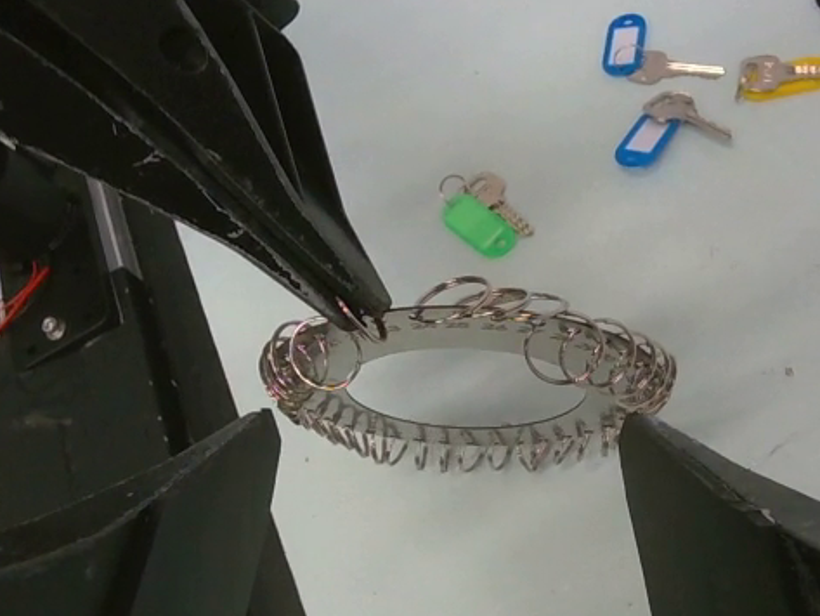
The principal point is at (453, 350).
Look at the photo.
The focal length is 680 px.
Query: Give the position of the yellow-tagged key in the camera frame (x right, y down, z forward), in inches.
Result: (7.3, -5.5, 14.1)
